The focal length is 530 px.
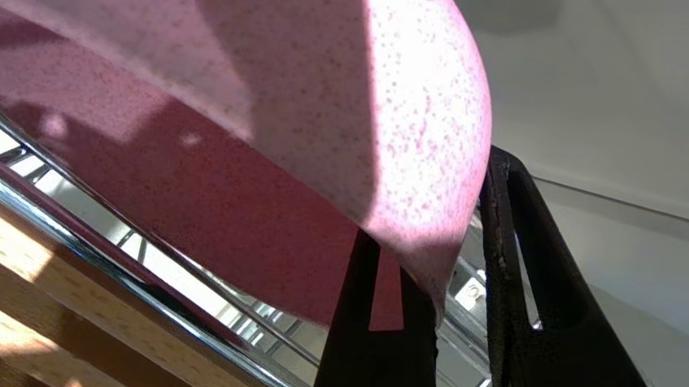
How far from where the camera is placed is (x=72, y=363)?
138 mm

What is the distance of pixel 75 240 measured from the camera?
0.425ft

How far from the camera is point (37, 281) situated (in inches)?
5.08

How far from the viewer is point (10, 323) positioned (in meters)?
0.131

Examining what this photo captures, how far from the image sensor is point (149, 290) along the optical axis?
13.8 centimetres

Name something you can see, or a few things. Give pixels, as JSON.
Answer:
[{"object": "speckled matte pink bowl", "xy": [224, 80]}]

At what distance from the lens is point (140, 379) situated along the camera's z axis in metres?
0.142
